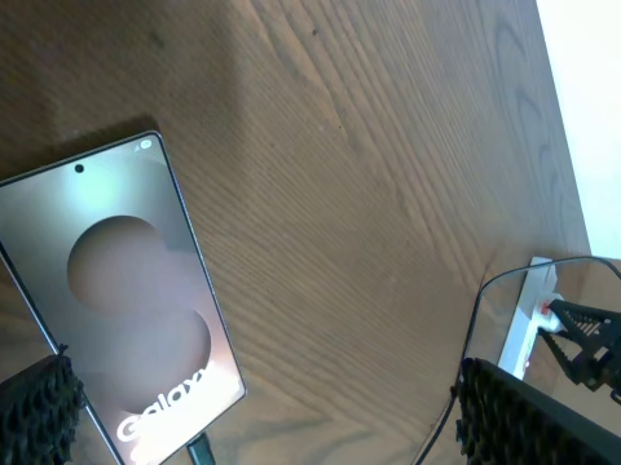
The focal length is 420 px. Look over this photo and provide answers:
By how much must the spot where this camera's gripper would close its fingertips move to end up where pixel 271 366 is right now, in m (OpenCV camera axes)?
(-0.018, 0.054, 0.180)

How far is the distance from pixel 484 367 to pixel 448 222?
368mm

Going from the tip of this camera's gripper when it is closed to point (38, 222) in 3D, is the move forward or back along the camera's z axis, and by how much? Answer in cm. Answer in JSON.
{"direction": "forward", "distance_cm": 5.7}

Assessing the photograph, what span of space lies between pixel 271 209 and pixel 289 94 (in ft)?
0.228

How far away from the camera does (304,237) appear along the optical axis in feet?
0.921

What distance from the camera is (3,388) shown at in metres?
0.072

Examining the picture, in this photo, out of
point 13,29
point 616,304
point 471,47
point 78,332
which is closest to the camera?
point 13,29

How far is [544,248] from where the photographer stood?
0.724 m

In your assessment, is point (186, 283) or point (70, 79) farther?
point (186, 283)

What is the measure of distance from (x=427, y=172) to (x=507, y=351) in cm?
38.6

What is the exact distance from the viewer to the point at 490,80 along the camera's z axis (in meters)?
0.465

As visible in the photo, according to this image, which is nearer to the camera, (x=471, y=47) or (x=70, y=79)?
(x=70, y=79)

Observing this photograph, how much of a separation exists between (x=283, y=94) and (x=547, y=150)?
21.81 inches

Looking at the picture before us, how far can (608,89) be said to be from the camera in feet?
2.012

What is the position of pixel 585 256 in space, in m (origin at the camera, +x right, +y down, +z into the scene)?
(0.620, 0.054, 0.995)

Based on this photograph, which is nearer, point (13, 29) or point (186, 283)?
point (13, 29)

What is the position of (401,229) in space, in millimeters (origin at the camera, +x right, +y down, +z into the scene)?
(78, -3, 372)

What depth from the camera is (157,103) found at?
19.0 centimetres

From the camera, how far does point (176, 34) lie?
19.2cm

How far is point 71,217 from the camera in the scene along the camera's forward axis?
160 millimetres

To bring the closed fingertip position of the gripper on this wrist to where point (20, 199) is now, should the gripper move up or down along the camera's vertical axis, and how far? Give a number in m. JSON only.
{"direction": "up", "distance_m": 0.046}

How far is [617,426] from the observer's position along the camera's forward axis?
0.882m

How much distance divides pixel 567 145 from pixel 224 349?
2.403ft

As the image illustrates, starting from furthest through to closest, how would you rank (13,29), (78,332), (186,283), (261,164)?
1. (261,164)
2. (186,283)
3. (78,332)
4. (13,29)

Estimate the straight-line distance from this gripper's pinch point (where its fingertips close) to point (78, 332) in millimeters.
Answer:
117

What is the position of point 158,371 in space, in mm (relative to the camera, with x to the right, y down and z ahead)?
(-75, 68, 201)

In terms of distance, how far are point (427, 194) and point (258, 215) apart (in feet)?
0.677
